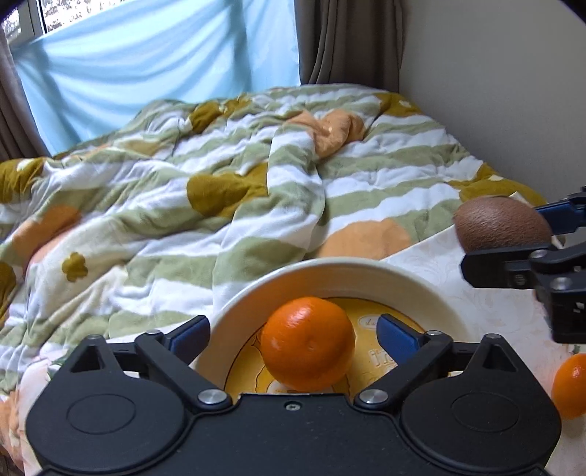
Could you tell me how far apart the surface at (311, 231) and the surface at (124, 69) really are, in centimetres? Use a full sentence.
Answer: The surface at (124, 69) lies at a distance from the surface at (311, 231) of about 113.1 centimeters.
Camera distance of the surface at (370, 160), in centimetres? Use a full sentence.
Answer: In this image, the depth of the surface at (370, 160) is roughly 62.0 centimeters.
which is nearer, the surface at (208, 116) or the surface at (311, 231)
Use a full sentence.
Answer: Between the surface at (311, 231) and the surface at (208, 116), the nearer to the camera turns out to be the surface at (311, 231).
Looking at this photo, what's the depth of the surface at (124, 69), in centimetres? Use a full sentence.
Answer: As far as I can tell, the surface at (124, 69) is 80.0 centimeters from the camera.
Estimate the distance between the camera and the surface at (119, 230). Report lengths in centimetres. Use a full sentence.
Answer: The estimated depth of the surface at (119, 230) from the camera is 46.9 centimeters.
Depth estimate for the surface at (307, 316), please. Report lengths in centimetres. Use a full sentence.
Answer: From where the picture was taken, the surface at (307, 316) is about 14.6 centimeters away.
